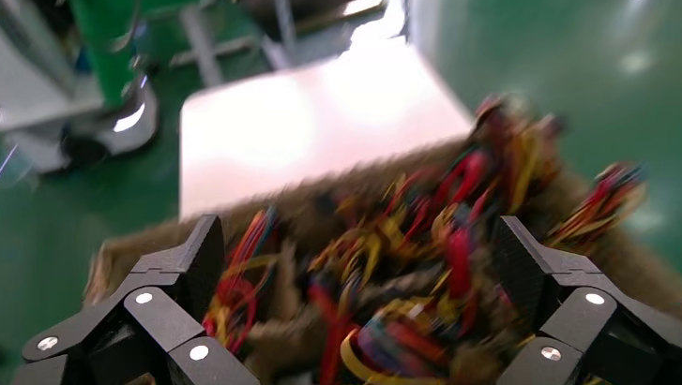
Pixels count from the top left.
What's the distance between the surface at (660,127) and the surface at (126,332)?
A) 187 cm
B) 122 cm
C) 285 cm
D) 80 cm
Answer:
A
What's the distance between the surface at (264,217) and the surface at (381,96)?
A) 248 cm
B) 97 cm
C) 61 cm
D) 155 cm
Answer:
C
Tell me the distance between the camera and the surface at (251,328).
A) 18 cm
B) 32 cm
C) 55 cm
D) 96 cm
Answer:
B
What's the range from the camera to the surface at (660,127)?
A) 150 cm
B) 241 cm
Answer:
A
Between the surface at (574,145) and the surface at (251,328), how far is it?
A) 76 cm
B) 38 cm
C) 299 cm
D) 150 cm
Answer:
D
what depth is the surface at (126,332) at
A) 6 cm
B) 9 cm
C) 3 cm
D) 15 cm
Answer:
B
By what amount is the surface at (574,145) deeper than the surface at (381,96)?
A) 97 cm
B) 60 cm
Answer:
B
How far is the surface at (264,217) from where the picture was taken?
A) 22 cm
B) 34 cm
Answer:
B
